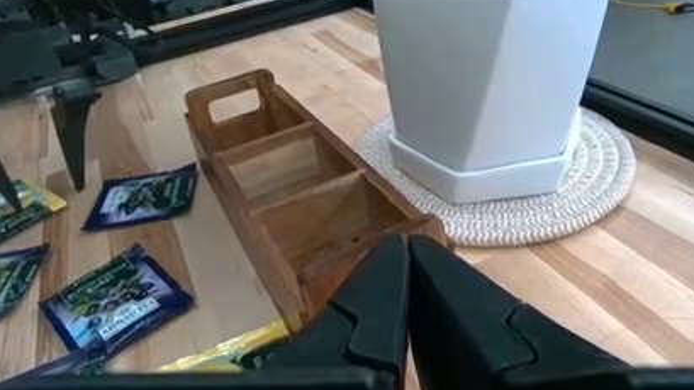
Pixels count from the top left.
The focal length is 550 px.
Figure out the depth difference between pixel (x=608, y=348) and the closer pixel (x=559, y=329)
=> 18.3 cm
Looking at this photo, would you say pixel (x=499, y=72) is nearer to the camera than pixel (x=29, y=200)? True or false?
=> true
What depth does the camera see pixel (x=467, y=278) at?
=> 8.2 cm
